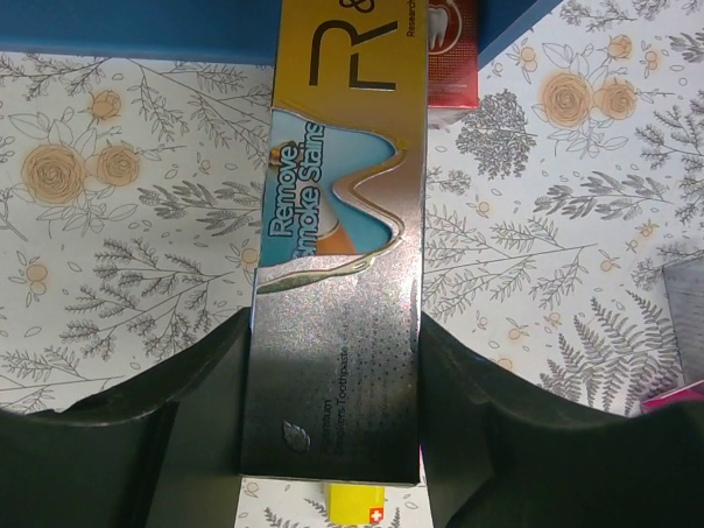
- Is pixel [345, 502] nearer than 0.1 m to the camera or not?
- no
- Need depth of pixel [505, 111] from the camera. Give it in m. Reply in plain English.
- Roughly 0.330 m.
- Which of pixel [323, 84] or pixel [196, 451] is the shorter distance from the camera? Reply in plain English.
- That would be pixel [196, 451].
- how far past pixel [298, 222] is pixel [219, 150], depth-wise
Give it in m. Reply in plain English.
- The gap is 0.176 m.
